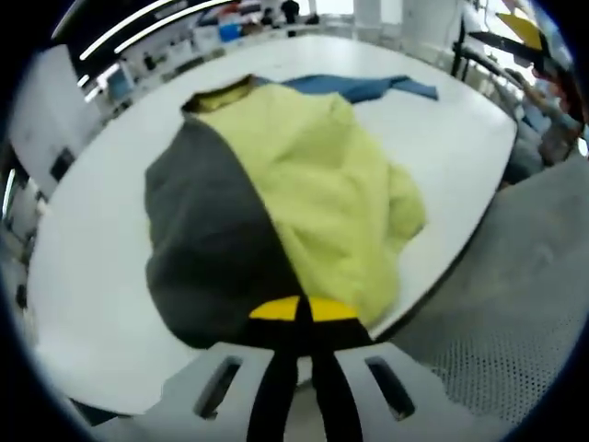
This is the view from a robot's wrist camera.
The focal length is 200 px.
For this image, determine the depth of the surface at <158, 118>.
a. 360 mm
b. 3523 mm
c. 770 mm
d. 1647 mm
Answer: a.
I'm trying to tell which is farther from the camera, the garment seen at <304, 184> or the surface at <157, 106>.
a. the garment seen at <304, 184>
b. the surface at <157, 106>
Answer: b.
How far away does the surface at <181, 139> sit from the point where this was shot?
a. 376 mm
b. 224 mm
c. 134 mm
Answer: b.
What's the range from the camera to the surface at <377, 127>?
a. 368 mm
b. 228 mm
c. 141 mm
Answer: b.
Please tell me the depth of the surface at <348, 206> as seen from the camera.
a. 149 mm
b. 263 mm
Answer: a.
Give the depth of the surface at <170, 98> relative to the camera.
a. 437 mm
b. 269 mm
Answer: a.
